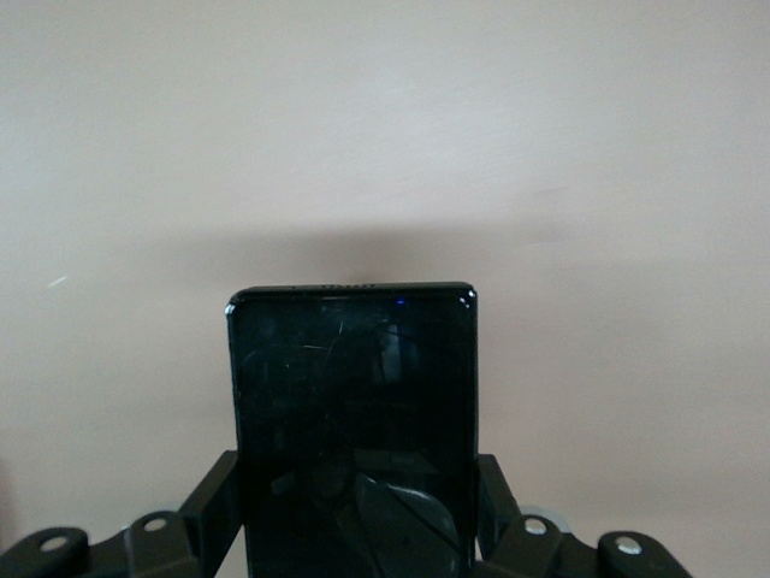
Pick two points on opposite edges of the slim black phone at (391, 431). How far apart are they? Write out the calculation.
Real size ≈ 6.9 cm
Edge pixels: (237, 433), (477, 430)
Size in pixels = √((477 − 237)² + (433 − 430)²) = 240 px
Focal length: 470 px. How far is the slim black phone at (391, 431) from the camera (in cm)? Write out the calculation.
Depth = focal length × real size ÷ size in pixels = 470 × 6.9 ÷ 240 = 13.5 cm
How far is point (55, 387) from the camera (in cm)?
28.1
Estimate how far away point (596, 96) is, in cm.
24.1
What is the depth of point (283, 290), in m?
0.129
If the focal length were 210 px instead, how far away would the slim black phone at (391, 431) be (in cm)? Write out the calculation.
Depth = focal length × real size ÷ size in pixels = 210 × 6.9 ÷ 240 = 6.0 cm
